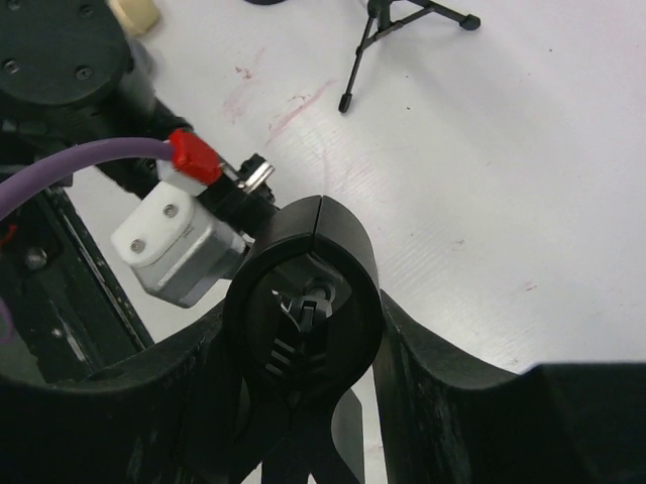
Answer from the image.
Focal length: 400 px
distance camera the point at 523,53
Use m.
~0.433 m

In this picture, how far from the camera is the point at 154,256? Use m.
~0.160 m

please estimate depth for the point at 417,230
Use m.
~0.437 m

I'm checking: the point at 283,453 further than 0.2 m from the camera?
no

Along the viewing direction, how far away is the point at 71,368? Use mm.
~491 mm

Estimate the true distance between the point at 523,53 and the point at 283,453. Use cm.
~47.4 cm

